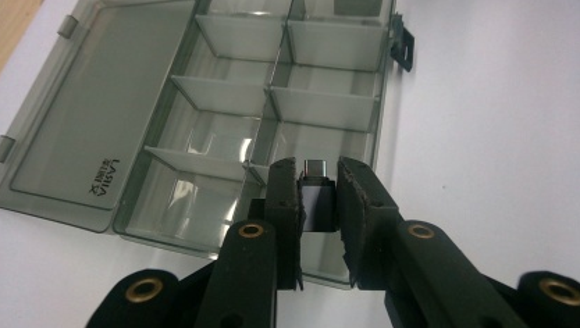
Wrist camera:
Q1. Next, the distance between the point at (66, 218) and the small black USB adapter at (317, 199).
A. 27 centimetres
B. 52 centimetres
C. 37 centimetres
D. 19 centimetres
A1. D

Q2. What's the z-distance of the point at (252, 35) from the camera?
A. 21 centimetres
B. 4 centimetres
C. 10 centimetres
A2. A

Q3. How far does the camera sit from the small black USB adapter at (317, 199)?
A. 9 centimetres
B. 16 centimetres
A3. A

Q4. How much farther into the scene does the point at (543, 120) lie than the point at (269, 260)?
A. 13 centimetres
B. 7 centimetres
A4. A

